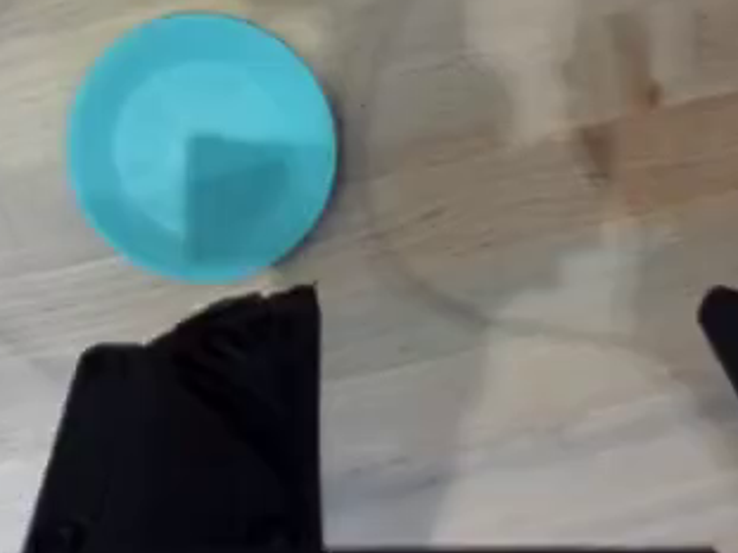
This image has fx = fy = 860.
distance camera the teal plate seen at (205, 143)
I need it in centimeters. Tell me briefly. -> Close to 36.8 centimetres.
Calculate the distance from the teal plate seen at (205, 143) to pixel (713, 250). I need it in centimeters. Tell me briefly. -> About 24.2 centimetres, straight-line.
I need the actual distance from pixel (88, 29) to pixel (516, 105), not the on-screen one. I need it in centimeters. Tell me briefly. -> Approximately 18.9 centimetres.
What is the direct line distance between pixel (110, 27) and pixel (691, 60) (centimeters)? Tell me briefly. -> Roughly 25.7 centimetres in a straight line.
